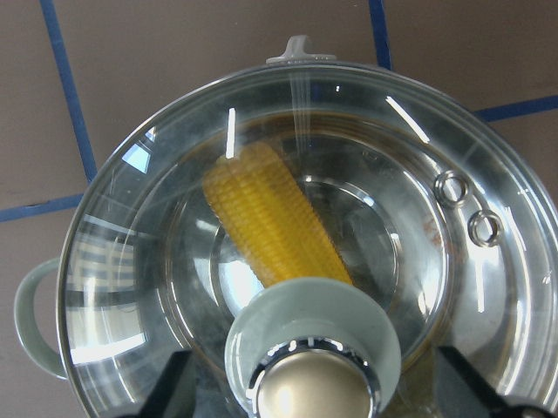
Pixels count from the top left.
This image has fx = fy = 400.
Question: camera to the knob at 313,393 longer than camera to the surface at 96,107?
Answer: no

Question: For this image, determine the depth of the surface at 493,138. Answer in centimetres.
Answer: about 17.8 cm

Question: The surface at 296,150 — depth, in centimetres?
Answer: about 24.4 cm

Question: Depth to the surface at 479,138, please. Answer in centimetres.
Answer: about 18.0 cm

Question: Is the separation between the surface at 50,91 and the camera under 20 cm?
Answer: no

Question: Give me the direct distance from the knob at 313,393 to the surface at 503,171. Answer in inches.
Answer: about 5.0 in

